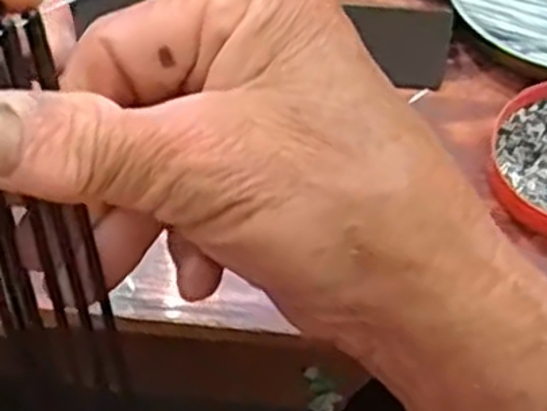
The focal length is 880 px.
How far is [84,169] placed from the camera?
0.183 m

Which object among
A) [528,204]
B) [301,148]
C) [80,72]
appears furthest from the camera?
[528,204]

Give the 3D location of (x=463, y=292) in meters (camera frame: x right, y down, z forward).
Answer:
(0.040, 0.018, 0.184)

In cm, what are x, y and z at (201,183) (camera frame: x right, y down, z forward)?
(-1.4, -0.4, 17.7)

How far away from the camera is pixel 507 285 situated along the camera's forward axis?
187 mm

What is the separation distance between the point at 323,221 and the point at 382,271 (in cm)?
1.6

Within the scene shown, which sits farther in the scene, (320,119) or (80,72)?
(80,72)

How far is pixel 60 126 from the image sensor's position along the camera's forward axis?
184 mm

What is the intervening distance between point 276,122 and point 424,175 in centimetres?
3.3

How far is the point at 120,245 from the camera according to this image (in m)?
0.228

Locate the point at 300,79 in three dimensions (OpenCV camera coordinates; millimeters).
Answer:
(6, -26, 184)

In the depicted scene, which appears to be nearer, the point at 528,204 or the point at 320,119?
the point at 320,119

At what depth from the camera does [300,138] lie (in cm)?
18.0

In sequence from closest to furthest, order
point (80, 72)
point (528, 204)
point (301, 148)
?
point (301, 148), point (80, 72), point (528, 204)

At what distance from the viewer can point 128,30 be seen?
0.659 ft

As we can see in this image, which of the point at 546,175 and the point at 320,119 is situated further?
the point at 546,175

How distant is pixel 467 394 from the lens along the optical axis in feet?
0.635

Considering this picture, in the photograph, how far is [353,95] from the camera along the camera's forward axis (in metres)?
0.185

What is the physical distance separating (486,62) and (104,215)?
28.6 centimetres

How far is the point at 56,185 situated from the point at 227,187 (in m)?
0.038

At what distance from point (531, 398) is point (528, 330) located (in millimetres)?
15

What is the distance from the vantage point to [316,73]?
0.185m
